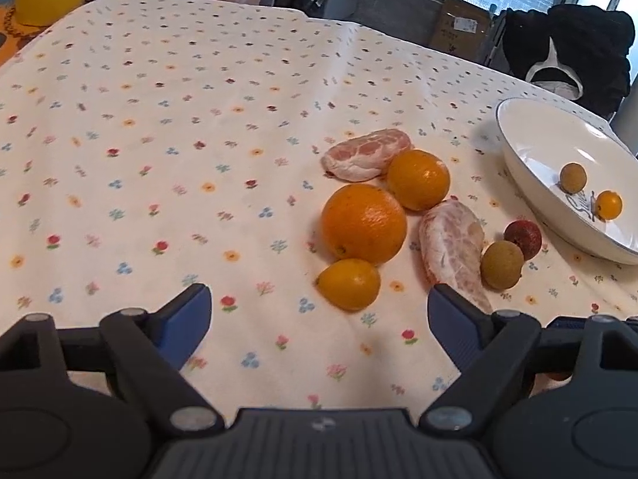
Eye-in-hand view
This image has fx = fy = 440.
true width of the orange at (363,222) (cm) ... 4.3
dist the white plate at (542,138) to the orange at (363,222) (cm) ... 26.1
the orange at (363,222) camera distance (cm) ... 20.6
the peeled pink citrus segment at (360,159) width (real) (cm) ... 2.8
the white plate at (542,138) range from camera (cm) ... 37.5
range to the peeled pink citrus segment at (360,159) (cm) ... 27.0
